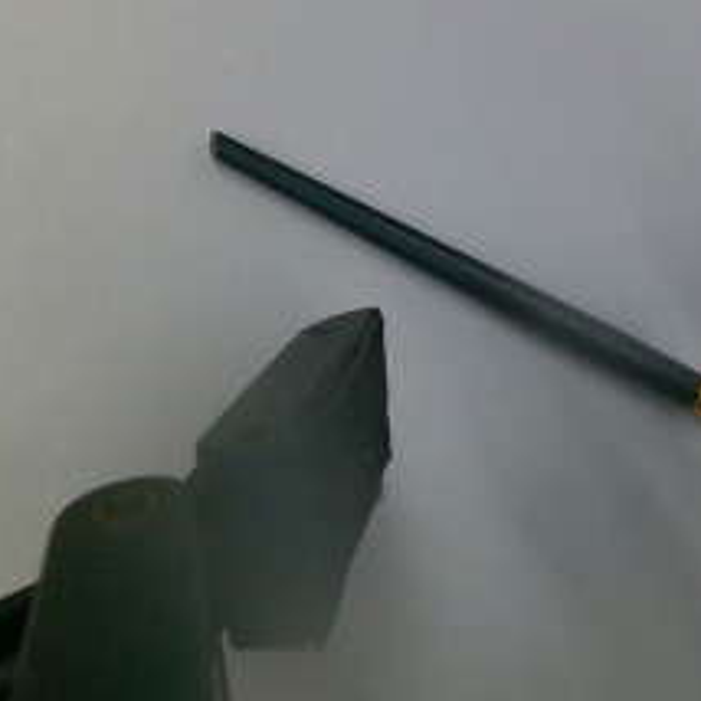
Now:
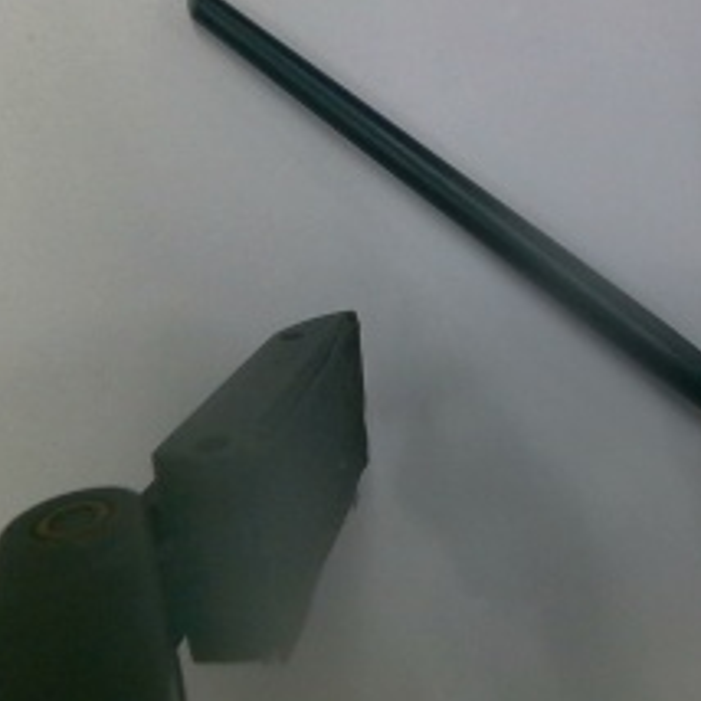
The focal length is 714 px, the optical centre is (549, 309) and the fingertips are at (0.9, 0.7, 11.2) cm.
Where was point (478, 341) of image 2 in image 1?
[474, 374]
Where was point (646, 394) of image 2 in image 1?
[622, 397]
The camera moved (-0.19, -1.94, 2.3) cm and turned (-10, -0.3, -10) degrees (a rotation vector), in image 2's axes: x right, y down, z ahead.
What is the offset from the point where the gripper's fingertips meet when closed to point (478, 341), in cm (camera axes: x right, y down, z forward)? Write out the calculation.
In image 1: (474, 374)
Lens distortion: small
With the camera's turn undone = (474, 374) rotated by (10, 0.3, 10) degrees = (478, 236)
Disparity in y = 236 - 341 = -105 px
Pixels from centre = 236 - 309 = -73 px
Depth = (focal length × move down - pixels from centre × move ahead) / disparity = (714 × (-1.94) - (-73) × 2.3) / (-105) = (-1385.16 - (-167.9)) / (-105) = -1217.26 / (-105) = 11.6 cm
Right of the camera = (x - centre x) × depth / focal length = (478 - 549) × 11.6 / 714 = -1.2 cm
Down from the camera = (y - centre y) × depth / focal length = (341 - 309) × 11.6 / 714 = 0.5 cm
Offset = (right, down, depth) - fingertips = (-1.2, 0.5, 11.6) - (0.9, 0.7, 11.2) = (-2.1, -0.2, 0.4) cm
Would the fingertips close on that exact spot? maybe
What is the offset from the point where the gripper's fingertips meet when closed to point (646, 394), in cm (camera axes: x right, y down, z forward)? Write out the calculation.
In image 1: (622, 397)
Lens distortion: small
With the camera's turn undone = (622, 397) rotated by (10, 0.3, 10) degrees = (620, 284)
Disparity in y = 284 - 394 = -110 px
Pixels from centre = 284 - 309 = -25 px
Depth = (focal length × move down - pixels from centre × move ahead) / disparity = (714 × (-1.94) - (-25) × 2.3) / (-110) = (-1385.16 - (-57.5)) / (-110) = -1327.66 / (-110) = 12.1 cm
Right of the camera = (x - centre x) × depth / focal length = (646 - 549) × 12.1 / 714 = 1.6 cm
Down from the camera = (y - centre y) × depth / focal length = (394 - 309) × 12.1 / 714 = 1.4 cm
Offset = (right, down, depth) - fingertips = (1.6, 1.4, 12.1) - (0.9, 0.7, 11.2) = (0.7, 0.7, 0.9) cm
Would the fingertips close on that exact spot? maybe
